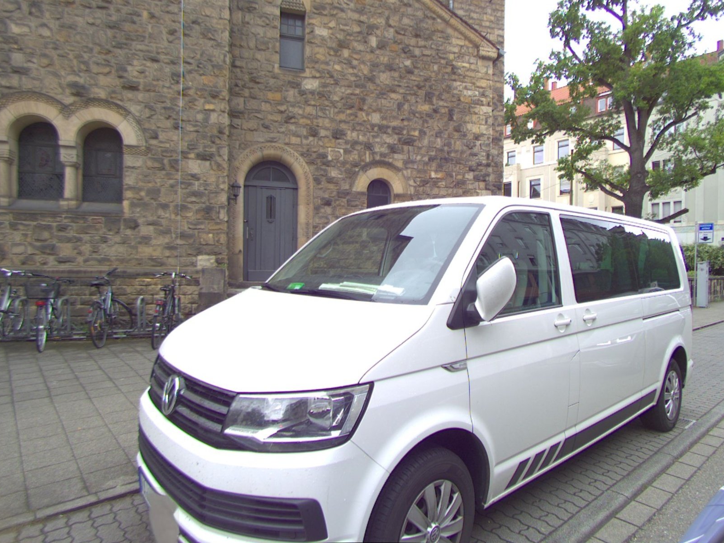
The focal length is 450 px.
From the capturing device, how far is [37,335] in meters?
6.49

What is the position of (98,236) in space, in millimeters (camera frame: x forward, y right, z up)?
(8442, -4852, 615)

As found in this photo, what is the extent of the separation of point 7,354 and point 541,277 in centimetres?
723

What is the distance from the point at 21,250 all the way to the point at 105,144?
7.79 ft

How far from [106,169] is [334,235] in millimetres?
7245

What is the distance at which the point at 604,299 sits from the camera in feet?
10.1

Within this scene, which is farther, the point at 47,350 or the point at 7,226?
the point at 7,226

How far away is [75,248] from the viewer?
830 cm

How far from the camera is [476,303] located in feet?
10.3

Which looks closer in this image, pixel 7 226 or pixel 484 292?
pixel 484 292

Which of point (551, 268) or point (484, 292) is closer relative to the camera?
point (551, 268)

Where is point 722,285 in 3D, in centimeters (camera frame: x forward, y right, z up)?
(2033, 1670, -64)

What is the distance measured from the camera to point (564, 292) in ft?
8.98

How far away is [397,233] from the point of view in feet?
13.0

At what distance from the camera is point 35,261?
8.16 metres

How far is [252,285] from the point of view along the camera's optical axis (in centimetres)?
308

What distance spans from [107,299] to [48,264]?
143 centimetres

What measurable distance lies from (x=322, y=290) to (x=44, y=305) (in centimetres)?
611

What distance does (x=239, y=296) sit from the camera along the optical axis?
111 inches

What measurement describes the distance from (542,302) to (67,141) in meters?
8.81

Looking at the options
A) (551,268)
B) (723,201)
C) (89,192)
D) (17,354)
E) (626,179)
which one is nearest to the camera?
(551,268)

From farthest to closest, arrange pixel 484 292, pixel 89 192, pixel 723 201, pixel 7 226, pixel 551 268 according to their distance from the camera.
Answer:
pixel 723 201, pixel 89 192, pixel 7 226, pixel 484 292, pixel 551 268

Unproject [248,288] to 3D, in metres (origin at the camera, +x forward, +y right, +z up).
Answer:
(3.17, -0.79, -0.12)
